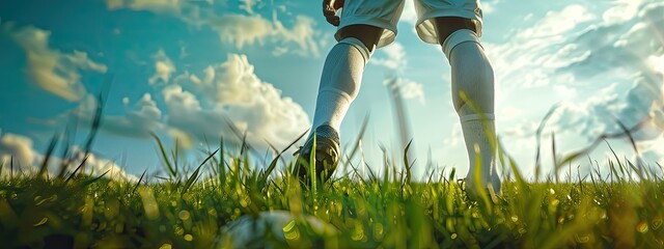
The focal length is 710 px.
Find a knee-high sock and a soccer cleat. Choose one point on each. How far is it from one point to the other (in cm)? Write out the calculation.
Knee-high sock: pixel (478, 94), depth ~ 188.9 cm
Soccer cleat: pixel (321, 155), depth ~ 181.5 cm
Gap across the image ~ 44.8 cm
Depth gap = 188.9 - 181.5 = 7.4 cm
Distance = sqrt(gap across the image**2 + depth gap**2) = sqrt(44.8**2 + 7.4**2) = 45.4 cm
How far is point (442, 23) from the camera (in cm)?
205.4
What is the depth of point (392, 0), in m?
2.135
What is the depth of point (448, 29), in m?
2.045
